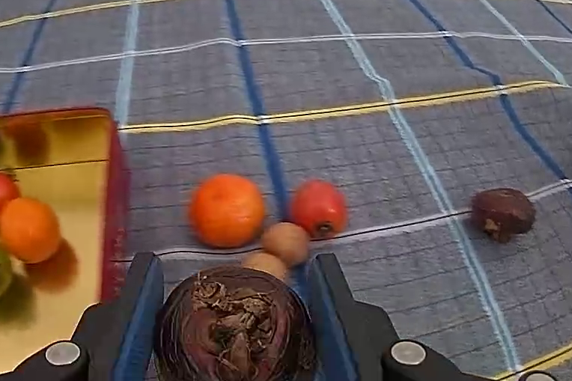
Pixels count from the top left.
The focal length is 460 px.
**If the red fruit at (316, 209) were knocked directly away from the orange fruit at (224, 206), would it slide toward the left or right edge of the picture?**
Right.

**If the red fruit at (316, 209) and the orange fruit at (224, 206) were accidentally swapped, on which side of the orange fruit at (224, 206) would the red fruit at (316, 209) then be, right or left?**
Left.

